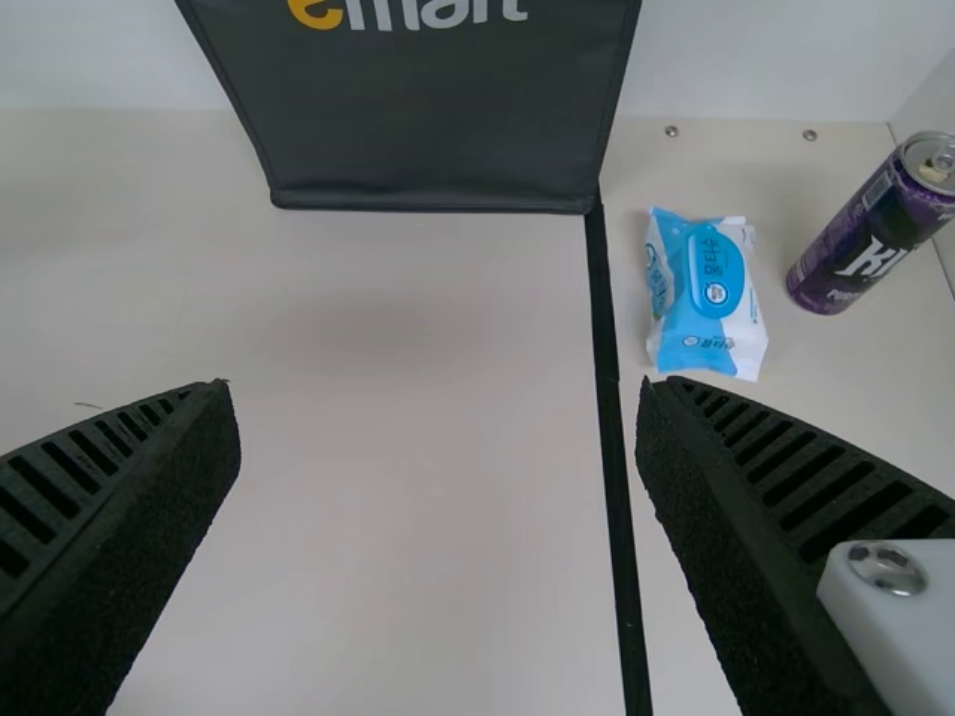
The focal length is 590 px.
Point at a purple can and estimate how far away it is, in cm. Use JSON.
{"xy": [878, 224], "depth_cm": 40.1}
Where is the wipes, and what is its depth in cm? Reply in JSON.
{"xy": [709, 299], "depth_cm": 43.8}
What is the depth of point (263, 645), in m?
0.383
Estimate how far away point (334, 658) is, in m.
0.381
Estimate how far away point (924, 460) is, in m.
0.445
